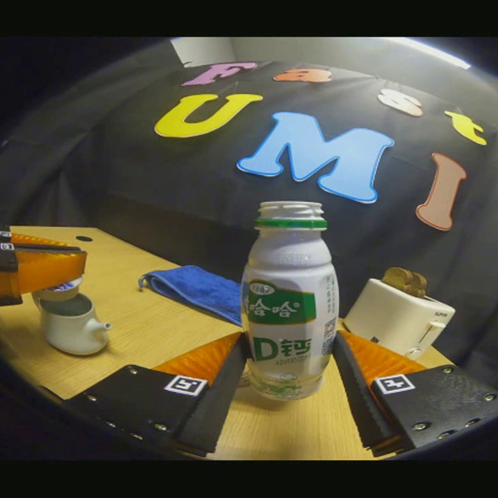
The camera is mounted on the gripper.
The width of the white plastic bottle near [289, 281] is 5.7 cm.
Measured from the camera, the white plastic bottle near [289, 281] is 10.5 cm away.
